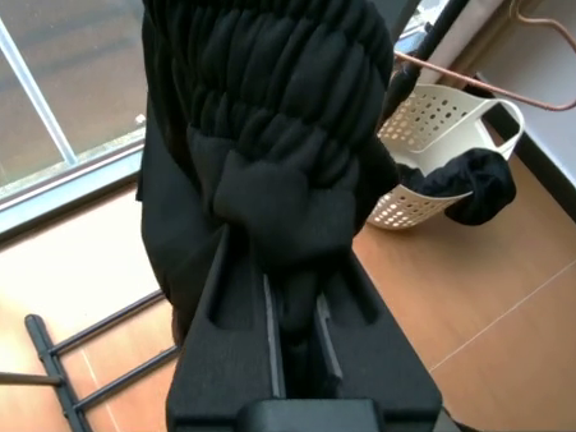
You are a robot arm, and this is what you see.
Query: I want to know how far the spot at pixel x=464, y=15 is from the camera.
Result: It's 121.8 cm away.
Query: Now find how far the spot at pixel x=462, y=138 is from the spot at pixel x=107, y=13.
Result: Roughly 111.6 cm.
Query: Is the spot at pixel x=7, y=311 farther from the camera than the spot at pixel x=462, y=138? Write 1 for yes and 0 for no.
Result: 0
